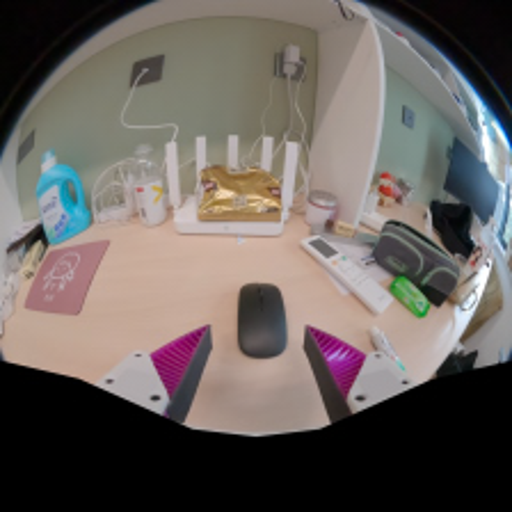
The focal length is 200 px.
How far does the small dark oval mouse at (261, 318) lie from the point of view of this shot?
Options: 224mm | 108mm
224mm
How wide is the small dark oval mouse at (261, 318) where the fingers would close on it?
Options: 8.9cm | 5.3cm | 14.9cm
5.3cm
